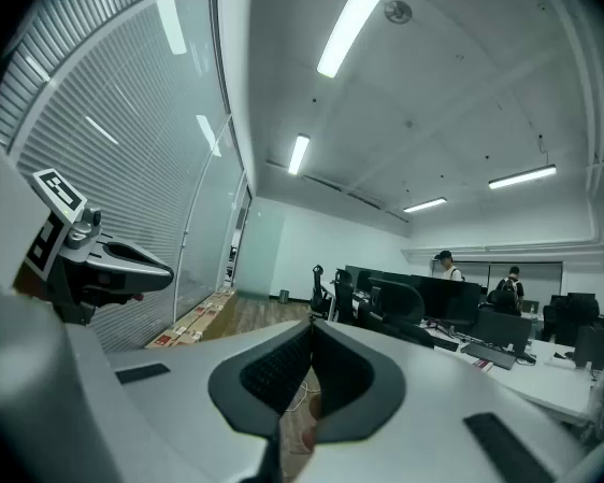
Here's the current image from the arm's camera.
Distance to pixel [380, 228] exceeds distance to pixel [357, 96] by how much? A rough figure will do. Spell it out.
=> Ten feet
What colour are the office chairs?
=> Black
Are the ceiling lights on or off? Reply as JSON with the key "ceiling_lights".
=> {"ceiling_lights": "on"}
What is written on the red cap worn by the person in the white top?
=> The cap is black, not red.
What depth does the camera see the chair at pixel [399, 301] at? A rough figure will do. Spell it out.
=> Two feet
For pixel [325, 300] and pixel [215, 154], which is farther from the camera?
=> Pixel [325, 300]
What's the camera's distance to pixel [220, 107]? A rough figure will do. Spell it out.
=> Four feet
